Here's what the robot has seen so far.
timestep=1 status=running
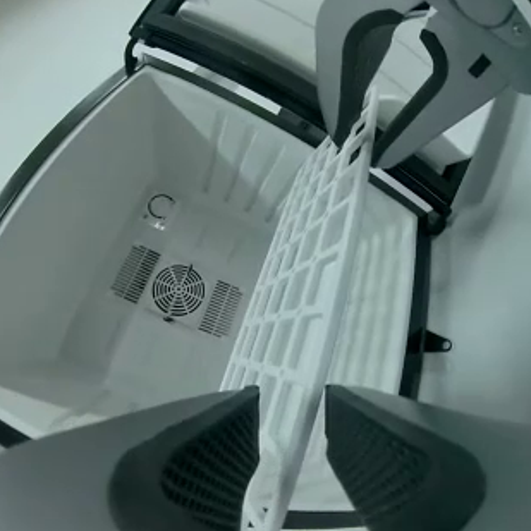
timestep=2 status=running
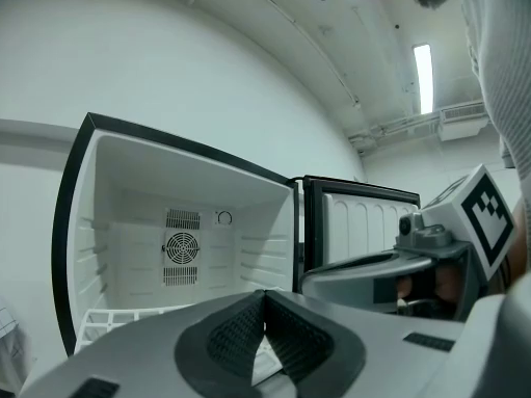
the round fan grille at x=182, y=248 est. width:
8.2 cm
